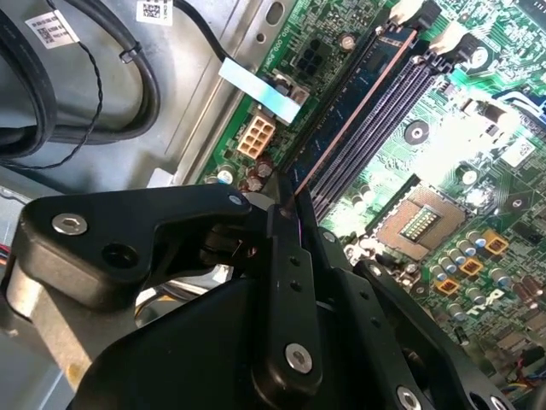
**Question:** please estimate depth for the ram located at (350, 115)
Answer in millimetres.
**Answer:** Estimated at 133 millimetres.

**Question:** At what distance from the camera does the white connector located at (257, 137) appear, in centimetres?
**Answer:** 15 centimetres from the camera.

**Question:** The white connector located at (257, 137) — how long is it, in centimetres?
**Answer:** Best guess, 2 centimetres.

